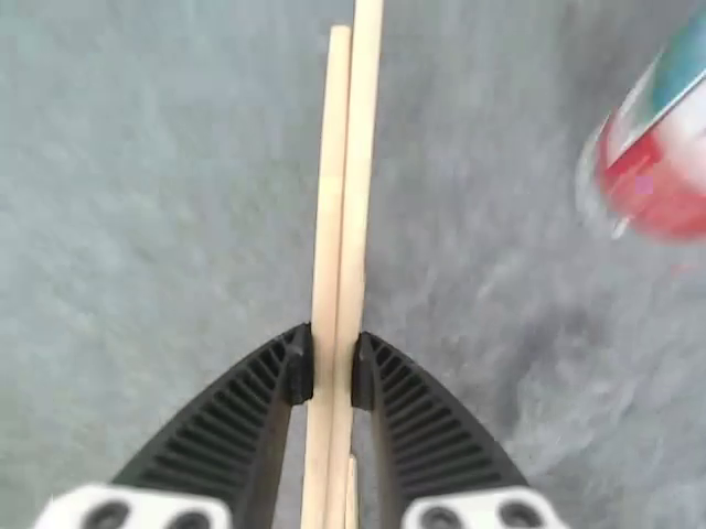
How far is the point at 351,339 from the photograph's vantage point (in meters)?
0.14

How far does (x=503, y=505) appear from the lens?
7.6cm

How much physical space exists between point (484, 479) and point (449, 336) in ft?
0.53

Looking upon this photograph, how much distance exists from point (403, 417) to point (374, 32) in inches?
3.75

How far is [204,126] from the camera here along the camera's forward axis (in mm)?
277

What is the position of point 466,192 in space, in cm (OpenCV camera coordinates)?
(5.2, -3.7, 25.1)

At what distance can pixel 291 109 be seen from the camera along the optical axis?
0.890 ft

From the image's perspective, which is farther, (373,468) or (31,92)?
(31,92)

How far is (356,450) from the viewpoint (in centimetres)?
23.9

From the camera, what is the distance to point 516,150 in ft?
0.82

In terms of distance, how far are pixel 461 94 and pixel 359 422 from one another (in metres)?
0.17

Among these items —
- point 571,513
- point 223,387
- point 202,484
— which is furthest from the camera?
point 571,513

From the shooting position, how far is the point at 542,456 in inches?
9.13

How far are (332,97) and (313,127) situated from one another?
14.1cm

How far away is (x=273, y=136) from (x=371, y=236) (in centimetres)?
7.8

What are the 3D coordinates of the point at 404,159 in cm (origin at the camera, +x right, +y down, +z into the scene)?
(2.1, -5.5, 25.8)

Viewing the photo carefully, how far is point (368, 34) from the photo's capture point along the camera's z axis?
129mm

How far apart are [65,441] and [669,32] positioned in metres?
0.38

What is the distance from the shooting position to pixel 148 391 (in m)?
0.26

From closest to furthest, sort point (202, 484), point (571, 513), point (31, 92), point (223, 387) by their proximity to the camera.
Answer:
point (202, 484) → point (223, 387) → point (571, 513) → point (31, 92)

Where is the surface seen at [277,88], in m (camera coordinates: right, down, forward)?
(-0.047, -0.097, 0.274)

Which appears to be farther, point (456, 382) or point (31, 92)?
point (31, 92)

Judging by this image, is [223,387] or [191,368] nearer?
[223,387]
